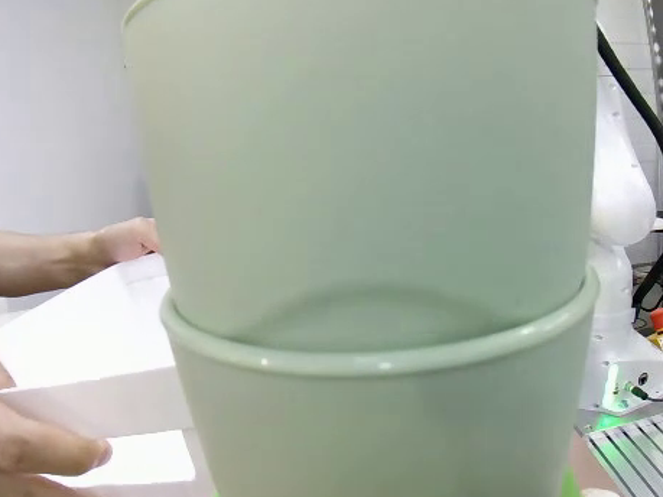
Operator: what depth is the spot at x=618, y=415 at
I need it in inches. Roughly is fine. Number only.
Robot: 29
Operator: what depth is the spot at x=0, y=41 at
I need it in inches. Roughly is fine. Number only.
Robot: 70
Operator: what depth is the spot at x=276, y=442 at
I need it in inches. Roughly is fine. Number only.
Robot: 3
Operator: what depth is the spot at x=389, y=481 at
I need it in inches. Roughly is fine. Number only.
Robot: 3
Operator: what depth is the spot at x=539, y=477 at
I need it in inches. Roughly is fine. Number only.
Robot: 3
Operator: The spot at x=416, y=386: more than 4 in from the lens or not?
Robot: nope
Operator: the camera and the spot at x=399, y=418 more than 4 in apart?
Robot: nope
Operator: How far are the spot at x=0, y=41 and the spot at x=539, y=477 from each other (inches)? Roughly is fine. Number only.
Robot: 94
